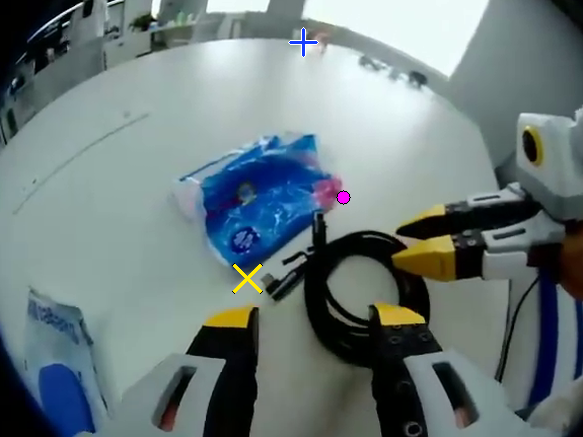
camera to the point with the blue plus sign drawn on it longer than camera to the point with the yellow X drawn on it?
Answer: yes
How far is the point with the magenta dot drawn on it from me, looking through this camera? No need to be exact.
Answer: around 214 millimetres
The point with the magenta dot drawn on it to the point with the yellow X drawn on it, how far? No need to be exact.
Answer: around 125 millimetres
